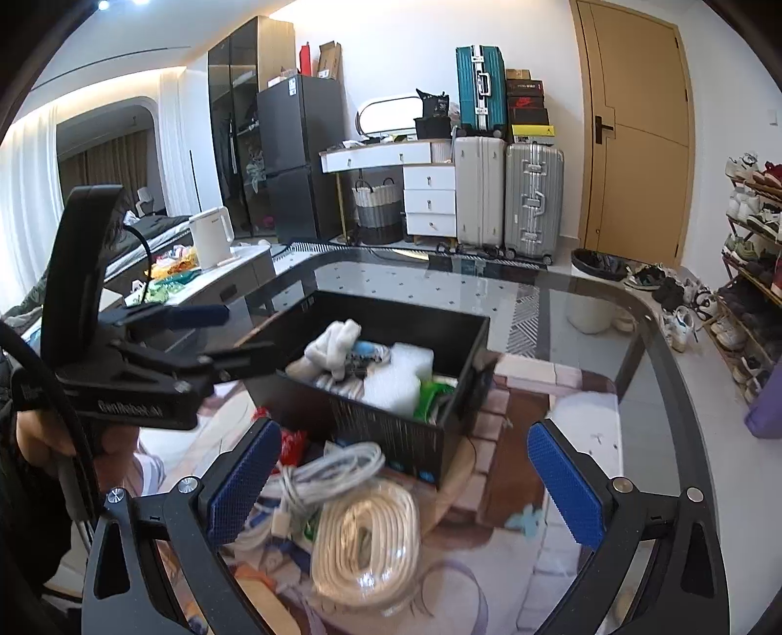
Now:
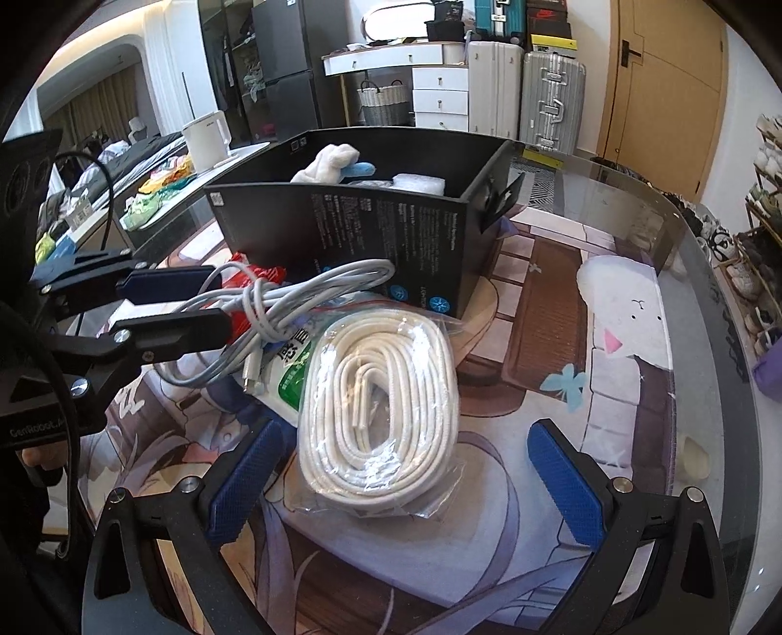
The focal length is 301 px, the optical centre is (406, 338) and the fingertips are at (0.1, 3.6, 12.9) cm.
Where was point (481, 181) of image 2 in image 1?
[461, 384]
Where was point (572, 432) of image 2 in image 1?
[528, 555]
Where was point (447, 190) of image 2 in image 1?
[436, 361]
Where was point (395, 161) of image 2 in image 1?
[392, 332]
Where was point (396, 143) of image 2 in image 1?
[393, 316]
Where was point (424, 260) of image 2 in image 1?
[415, 451]
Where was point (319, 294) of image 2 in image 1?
[334, 488]
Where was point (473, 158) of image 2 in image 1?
[458, 331]
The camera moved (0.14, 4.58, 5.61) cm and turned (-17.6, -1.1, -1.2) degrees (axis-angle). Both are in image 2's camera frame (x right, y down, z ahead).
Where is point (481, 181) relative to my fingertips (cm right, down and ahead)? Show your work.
In image 1: (461, 384)
Lens distortion: too large to triangulate
Estimated depth ≈ 11.0 cm
Right of the camera ≈ 3.1 cm
Down from the camera ≈ -6.5 cm
Offset = (right, down, depth) - fingertips = (3.1, -6.5, 11.0) - (0.1, 3.6, 12.9) = (3.0, -10.1, -1.9) cm
Between the fingers? no
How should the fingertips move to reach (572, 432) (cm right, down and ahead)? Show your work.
In image 1: (528, 555)
Lens distortion: too large to triangulate
Estimated depth ≈ 11.6 cm
Right of the camera ≈ 7.5 cm
Down from the camera ≈ 4.2 cm
Offset = (right, down, depth) - fingertips = (7.5, 4.2, 11.6) - (0.1, 3.6, 12.9) = (7.4, 0.6, -1.3) cm
Between the fingers? no
